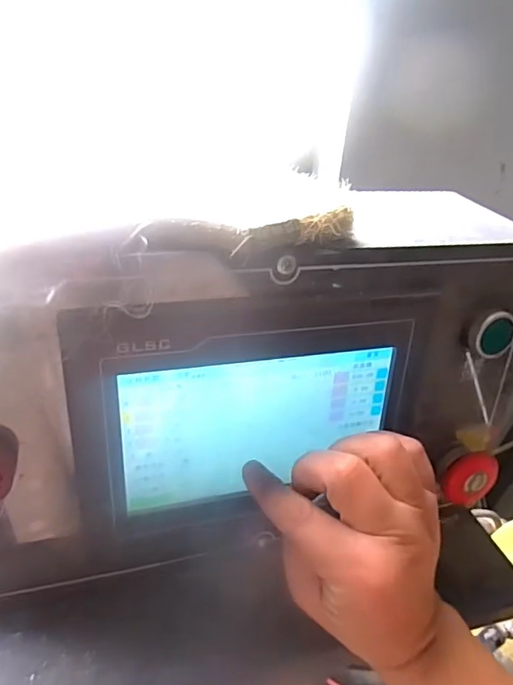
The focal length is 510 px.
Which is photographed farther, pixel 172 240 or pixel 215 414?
pixel 215 414

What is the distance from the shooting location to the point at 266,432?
0.292m

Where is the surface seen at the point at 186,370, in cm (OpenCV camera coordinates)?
(-3.6, 1.4, 26.0)

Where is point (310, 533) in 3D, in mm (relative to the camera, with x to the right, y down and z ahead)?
(26, 92, 247)

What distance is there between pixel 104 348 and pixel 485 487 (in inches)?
10.17

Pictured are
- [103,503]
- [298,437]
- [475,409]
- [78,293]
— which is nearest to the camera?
[78,293]

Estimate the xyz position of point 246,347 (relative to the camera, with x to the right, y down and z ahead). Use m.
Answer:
(-0.005, 0.003, 0.265)

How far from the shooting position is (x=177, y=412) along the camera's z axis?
26.9 cm

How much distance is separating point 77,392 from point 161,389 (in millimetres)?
41

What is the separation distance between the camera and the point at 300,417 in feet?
0.971

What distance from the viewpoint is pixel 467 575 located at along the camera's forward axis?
14.88 inches

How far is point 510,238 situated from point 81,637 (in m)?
0.337

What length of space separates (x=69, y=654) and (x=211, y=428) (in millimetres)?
146

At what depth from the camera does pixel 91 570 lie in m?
0.285

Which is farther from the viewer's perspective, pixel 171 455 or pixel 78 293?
pixel 171 455

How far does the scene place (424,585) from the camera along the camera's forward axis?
261 millimetres

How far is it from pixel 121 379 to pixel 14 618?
0.158m

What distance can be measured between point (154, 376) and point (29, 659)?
0.169 meters

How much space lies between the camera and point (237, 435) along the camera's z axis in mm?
287

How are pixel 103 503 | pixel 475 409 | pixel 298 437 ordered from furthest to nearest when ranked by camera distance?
pixel 475 409, pixel 298 437, pixel 103 503

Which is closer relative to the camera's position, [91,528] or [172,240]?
[172,240]

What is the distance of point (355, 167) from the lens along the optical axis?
0.871 metres

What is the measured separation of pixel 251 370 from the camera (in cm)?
27.3
